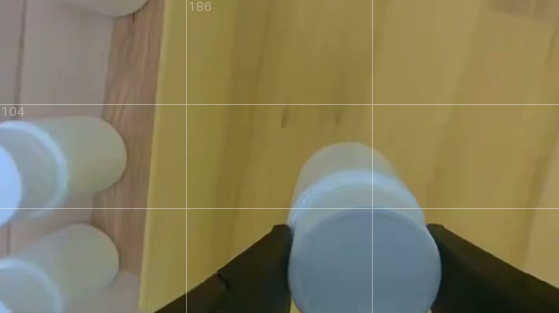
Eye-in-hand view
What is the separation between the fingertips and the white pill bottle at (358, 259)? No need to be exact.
2 cm

